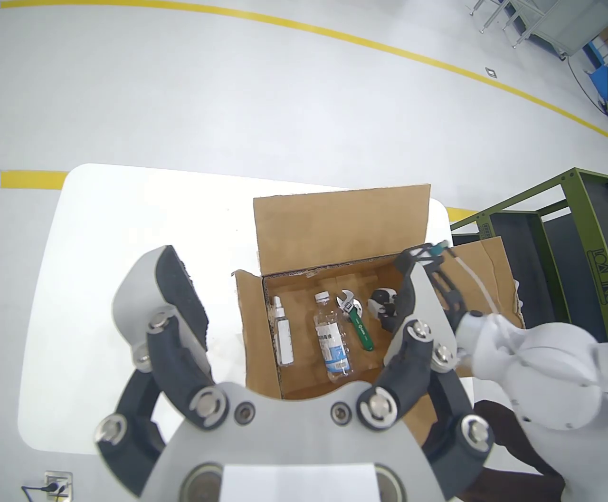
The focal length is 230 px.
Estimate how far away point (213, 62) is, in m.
1.388
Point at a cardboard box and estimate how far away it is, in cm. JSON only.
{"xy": [334, 241], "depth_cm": 36.5}
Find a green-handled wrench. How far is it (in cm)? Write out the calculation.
Location: (349, 305)
Edges: (345, 298), (374, 346)
Size in the image = √((374 - 345)² + (346 - 298)²) = 56 px
Actual size ≈ 12.2 cm
Distance from the camera = focal length · actual size / size in the image = 230 · 12.2 / 56 = 50.1 cm
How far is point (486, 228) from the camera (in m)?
0.909
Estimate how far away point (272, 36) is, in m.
1.553
